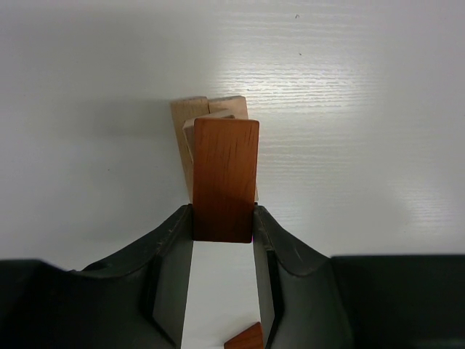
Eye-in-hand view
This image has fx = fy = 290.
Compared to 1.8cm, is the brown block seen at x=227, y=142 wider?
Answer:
Yep.
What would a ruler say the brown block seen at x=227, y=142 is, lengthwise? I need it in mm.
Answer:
Roughly 59mm.
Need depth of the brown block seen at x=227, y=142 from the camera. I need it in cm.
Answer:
Roughly 12.8cm.
